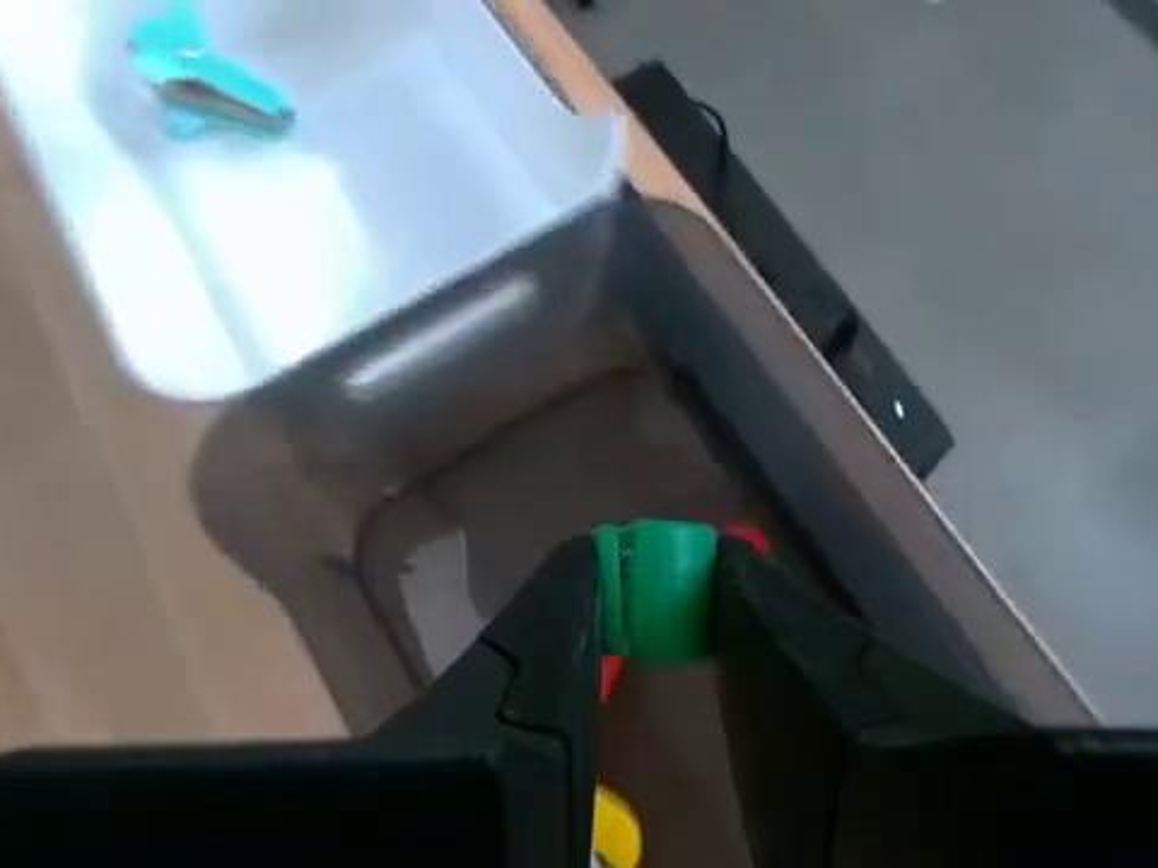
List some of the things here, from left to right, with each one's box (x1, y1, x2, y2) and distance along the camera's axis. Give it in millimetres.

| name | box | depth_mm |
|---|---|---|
| teal clip | [128, 0, 294, 137] | 275 |
| black power strip | [615, 63, 953, 477] | 715 |

